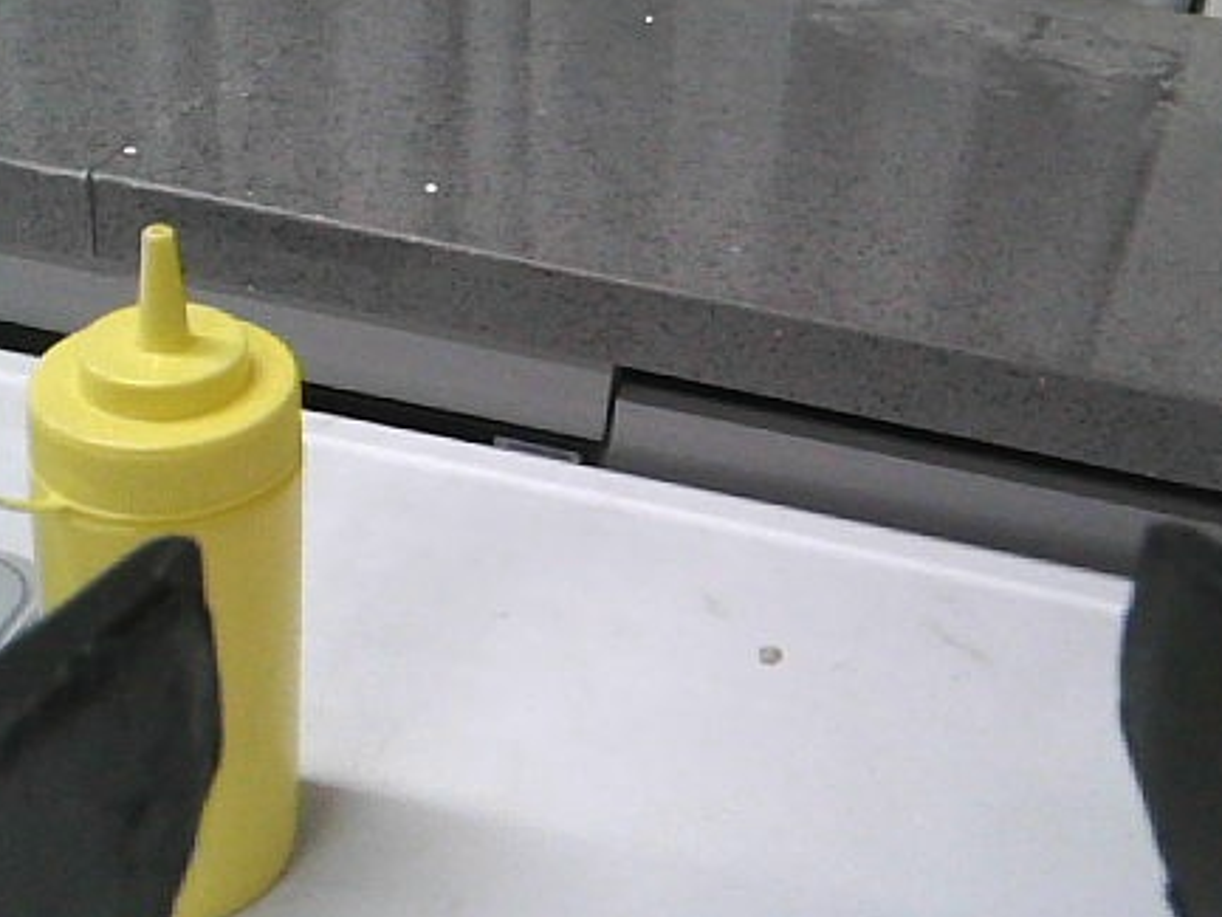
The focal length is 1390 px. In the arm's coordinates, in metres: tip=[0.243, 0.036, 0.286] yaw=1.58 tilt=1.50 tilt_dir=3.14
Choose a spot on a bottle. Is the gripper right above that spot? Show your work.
Bottle: pixel (165, 407)
Where the gripper would land: below the image
Offset right in the image ≈ -0.106 m
Offset up in the image ≈ 0.176 m
Image right, in the arm's axes = (cos(yaw), sin(yaw)) = (cos(1.58), sin(1.58)) = (-0.009, 1.000)
Image up, in the arm's axes = (-sin(yaw), cos(yaw)) = (-1.000, -0.009)
Move = offset right * image right + offset up * image up = -0.106 * (-0.009, 1.000) + 0.176 * (-1.000, -0.009) = (-0.175, -0.108) m
Target = tip + move = (0.243, 0.036) + (-0.175, -0.108) = (0.068, -0.072) m
Distance to move = sqrt((-0.175)^2 + (-0.108)^2) = 0.206 m
Lined up (within 0.02 m)? 0.206 >= 0.02, so no
